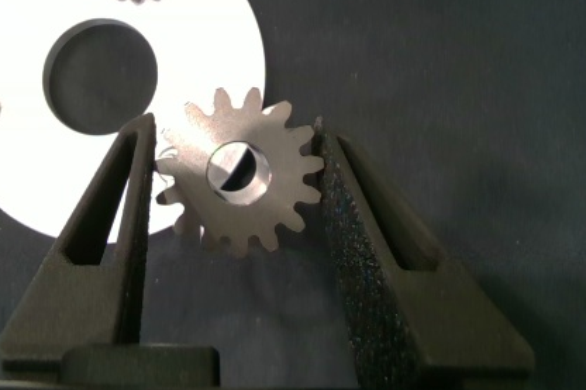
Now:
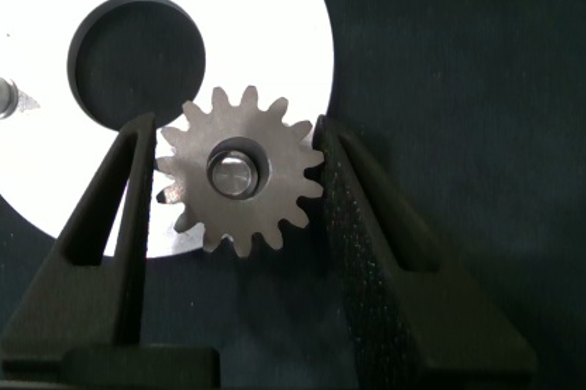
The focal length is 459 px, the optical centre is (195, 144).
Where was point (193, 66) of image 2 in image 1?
[150, 78]
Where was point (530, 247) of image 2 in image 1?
[437, 216]
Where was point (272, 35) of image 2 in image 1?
[213, 48]
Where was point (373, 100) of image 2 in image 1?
[302, 99]
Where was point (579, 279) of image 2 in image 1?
[478, 241]
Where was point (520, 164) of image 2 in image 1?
[426, 147]
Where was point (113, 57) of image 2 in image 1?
[82, 72]
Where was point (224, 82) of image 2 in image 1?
[179, 90]
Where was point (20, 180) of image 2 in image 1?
[4, 180]
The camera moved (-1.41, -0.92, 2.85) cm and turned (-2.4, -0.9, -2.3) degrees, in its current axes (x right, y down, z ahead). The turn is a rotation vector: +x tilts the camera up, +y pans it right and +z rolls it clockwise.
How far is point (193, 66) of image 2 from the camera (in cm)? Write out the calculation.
In image 1: (150, 78)
Lens distortion: small
With the camera's turn undone = (150, 78) rotated by (2.4, 0.9, 2.3) degrees = (160, 57)
Parallax in x = 160 - 193 = -33 px
Pixels from centre = 160 - 195 = -35 px
Depth = (focal length * move right - pixels from centre * move ahead) / parallax = (459 * (-1.41) - (-35) * 2.85) / (-33) = (-647.19 - (-99.75)) / (-33) = -547.44 / (-33) = 16.6 cm
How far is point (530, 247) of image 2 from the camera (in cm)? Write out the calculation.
In image 1: (437, 216)
Lens distortion: small
With the camera's turn undone = (437, 216) rotated by (2.4, 0.9, 2.3) degrees = (442, 207)
Parallax in x = 442 - 530 = -88 px
Pixels from centre = 442 - 195 = 247 px
Depth = (focal length * move right - pixels from centre * move ahead) / parallax = (459 * (-1.41) - 247 * 2.85) / (-88) = (-647.19 - 703.95) / (-88) = -1351.14 / (-88) = 15.4 cm
